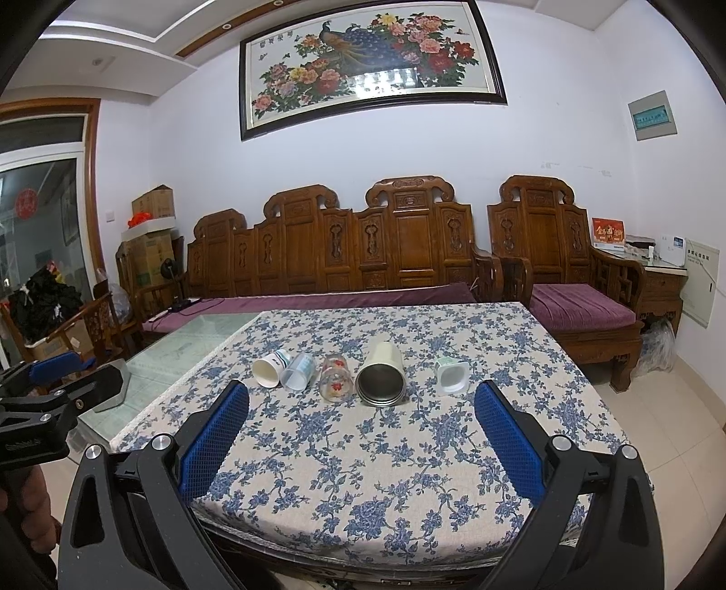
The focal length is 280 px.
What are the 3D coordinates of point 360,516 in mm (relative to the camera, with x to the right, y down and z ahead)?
(-1, 263, 277)

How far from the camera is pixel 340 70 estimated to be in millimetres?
1354

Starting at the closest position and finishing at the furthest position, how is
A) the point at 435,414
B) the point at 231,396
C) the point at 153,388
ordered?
the point at 231,396 < the point at 435,414 < the point at 153,388

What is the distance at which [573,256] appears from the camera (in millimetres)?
1322

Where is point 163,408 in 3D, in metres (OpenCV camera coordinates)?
(-0.457, 0.236, 0.492)

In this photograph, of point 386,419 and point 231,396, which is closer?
point 231,396

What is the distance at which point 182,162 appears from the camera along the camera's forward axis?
1.800 metres

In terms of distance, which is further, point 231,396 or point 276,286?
point 276,286

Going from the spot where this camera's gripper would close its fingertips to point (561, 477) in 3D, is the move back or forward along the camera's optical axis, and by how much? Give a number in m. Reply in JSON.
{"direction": "back", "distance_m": 0.079}

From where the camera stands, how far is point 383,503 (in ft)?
0.964

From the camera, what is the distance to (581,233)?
1288mm

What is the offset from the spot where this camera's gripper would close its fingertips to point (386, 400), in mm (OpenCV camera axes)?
(45, 137, 365)

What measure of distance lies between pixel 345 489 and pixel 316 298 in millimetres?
1320

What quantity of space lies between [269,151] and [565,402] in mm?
2036

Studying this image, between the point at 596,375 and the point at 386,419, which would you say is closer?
the point at 386,419

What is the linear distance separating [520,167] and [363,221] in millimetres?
1047

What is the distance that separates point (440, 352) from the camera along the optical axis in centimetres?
65.2

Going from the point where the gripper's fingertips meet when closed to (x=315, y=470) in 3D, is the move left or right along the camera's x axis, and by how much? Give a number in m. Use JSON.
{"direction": "left", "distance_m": 0.069}

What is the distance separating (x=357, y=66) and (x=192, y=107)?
146.5 cm

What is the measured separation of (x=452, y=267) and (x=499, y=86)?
125.9cm

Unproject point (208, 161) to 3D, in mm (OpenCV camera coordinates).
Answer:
(-1205, -1142, 1752)

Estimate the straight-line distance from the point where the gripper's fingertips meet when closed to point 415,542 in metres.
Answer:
0.265

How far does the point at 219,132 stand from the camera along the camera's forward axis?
165.9 centimetres

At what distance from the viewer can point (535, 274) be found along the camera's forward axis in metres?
1.411

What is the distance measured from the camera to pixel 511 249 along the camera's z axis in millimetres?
1444

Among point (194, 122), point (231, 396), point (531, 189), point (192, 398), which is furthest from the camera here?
point (194, 122)

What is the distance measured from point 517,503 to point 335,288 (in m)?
1.539
